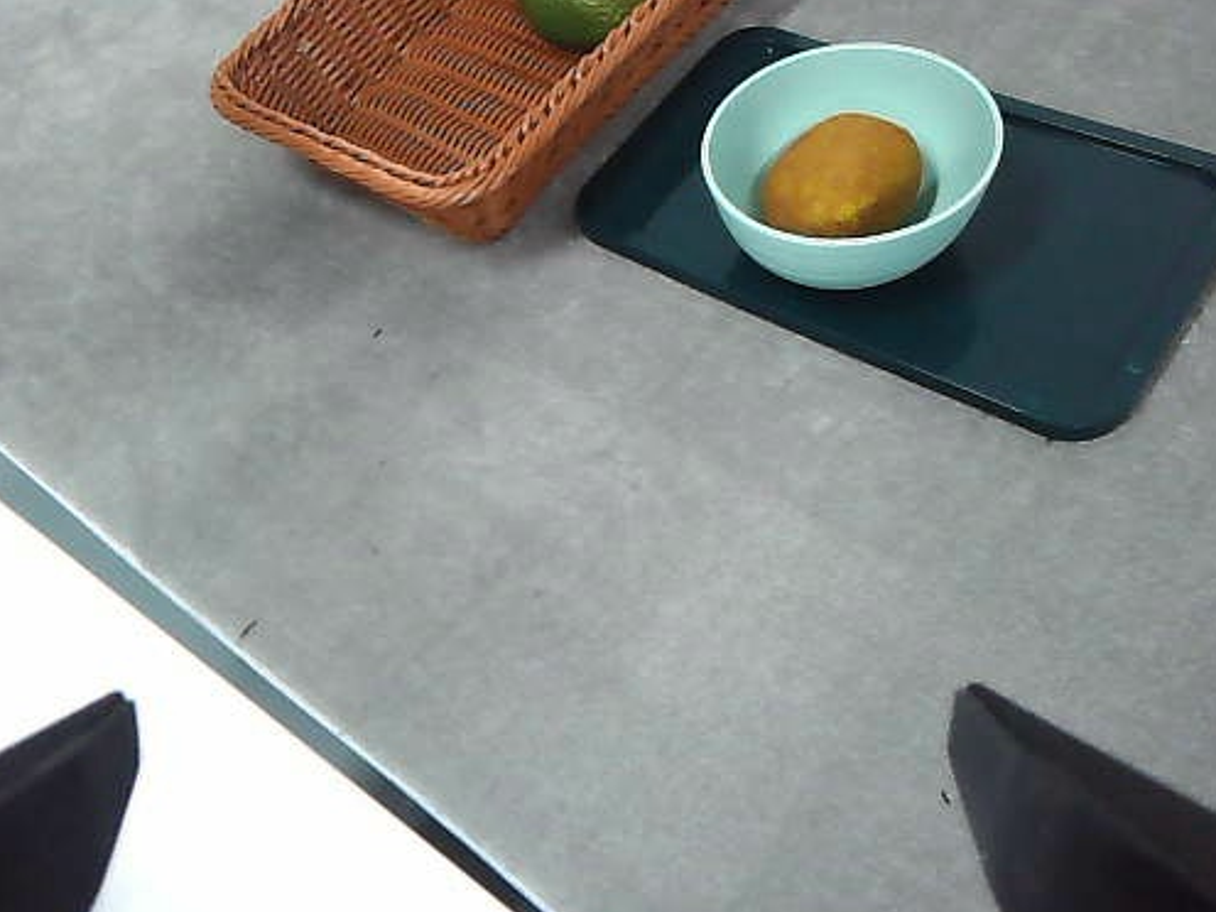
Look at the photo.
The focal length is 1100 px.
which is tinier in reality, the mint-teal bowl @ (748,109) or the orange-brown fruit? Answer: The orange-brown fruit
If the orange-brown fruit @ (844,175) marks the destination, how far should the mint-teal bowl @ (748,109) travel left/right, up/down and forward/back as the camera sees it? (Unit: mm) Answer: 33 mm right, 38 mm down, 34 mm back
